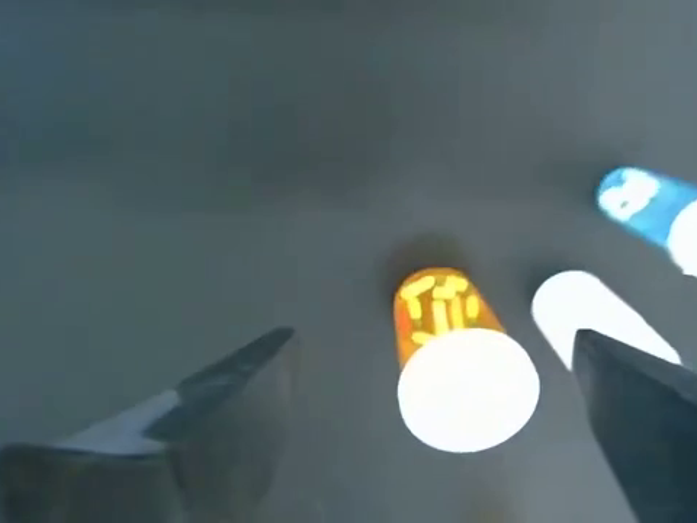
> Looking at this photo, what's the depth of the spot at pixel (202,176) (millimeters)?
194 mm
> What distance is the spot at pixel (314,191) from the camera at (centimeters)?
19.5 cm
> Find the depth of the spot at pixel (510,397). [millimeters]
151 mm
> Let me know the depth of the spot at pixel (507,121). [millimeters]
184 mm
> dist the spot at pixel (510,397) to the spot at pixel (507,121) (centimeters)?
10.7 cm
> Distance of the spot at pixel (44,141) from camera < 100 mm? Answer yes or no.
no
